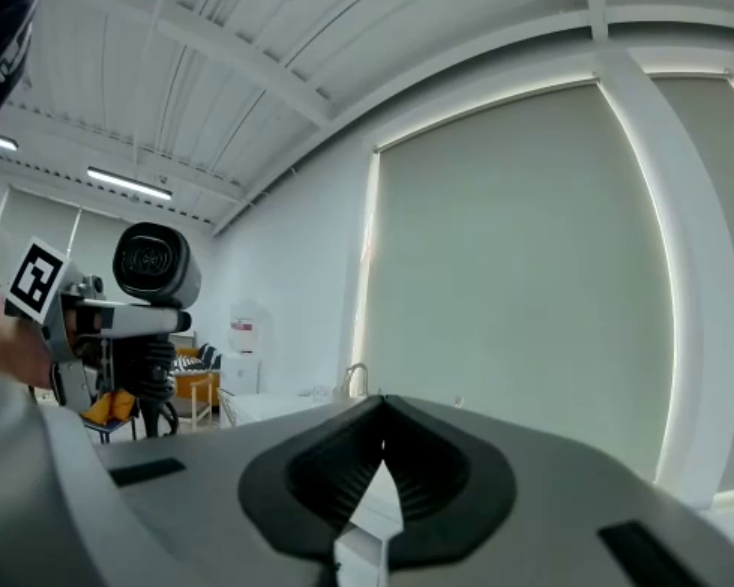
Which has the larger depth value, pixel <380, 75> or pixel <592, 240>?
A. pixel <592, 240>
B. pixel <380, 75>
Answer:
B.
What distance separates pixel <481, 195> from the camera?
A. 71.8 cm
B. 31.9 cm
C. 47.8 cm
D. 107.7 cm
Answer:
D.
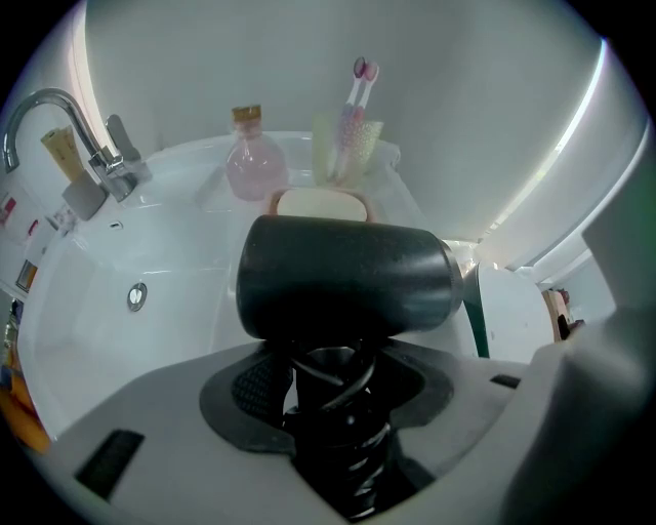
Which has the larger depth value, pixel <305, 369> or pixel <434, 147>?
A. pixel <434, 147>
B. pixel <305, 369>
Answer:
A.
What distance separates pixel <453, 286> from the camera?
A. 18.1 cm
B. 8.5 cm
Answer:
B.
